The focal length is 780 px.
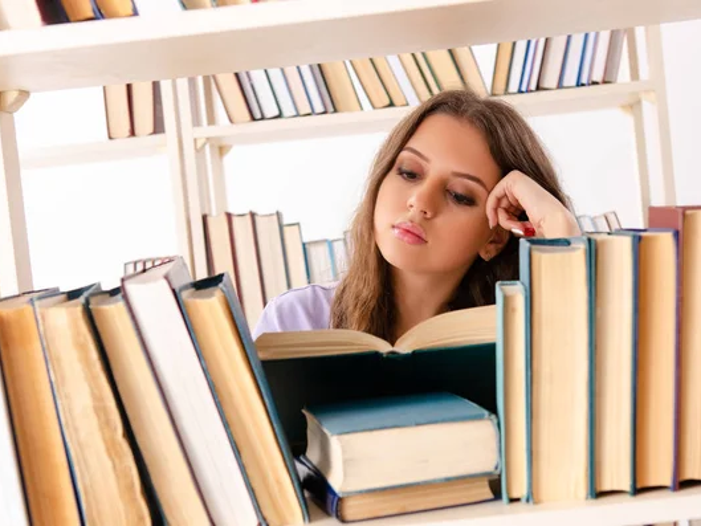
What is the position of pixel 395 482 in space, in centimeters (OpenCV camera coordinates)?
(3, 17, 60)

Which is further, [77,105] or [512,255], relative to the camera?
[77,105]

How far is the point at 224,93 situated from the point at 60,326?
60.2 inches

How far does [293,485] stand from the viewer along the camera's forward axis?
0.62m

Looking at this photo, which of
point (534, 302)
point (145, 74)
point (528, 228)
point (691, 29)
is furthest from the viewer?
point (691, 29)

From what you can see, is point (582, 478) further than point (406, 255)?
No

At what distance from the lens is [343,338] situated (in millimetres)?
719

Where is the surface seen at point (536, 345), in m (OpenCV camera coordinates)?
(0.14, 0.06, 0.60)

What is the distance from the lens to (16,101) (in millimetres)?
891

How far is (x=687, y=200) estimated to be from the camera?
2714 millimetres

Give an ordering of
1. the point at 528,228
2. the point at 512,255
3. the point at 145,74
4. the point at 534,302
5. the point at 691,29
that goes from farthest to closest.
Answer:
1. the point at 691,29
2. the point at 512,255
3. the point at 528,228
4. the point at 145,74
5. the point at 534,302

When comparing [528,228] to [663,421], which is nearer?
[663,421]

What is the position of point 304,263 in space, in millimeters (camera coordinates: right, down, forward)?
(-126, 0, 2124)

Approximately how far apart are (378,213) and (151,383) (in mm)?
826

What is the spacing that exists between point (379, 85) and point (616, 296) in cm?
151

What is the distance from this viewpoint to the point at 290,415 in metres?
0.75

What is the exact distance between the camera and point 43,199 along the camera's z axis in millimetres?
2837

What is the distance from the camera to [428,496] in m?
0.62

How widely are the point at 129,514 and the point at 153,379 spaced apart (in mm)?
107

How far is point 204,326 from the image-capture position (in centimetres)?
60

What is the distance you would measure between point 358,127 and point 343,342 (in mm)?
1422

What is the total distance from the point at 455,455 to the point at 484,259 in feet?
3.00

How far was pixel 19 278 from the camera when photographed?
89 cm
